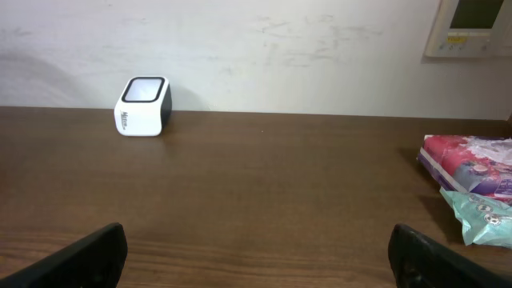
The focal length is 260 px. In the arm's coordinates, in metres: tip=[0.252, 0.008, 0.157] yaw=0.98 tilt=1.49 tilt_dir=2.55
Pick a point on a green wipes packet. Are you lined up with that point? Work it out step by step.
Green wipes packet: pixel (482, 213)
Going straight down, the gripper lands: below the picture
Gap right in the picture ≈ 0.253 m
Gap up in the picture ≈ 0.145 m
Picture right, in the arm's axes = (cos(yaw), sin(yaw)) = (cos(0.98), sin(0.98)) = (0.557, 0.830)
Picture up, in the arm's axes = (-sin(yaw), cos(yaw)) = (-0.830, 0.557)
Move = gap right × picture right + gap up × picture up = 0.253 × (0.557, 0.830) + 0.145 × (-0.830, 0.557) = (0.021, 0.291) m
New position = tip + move = (0.252, 0.008) + (0.021, 0.291) = (0.273, 0.299) m
Length of the move = √(0.021² + 0.291²) = 0.292 m
Lined up (within 0.02 m)? 0.292 ≥ 0.02, so no
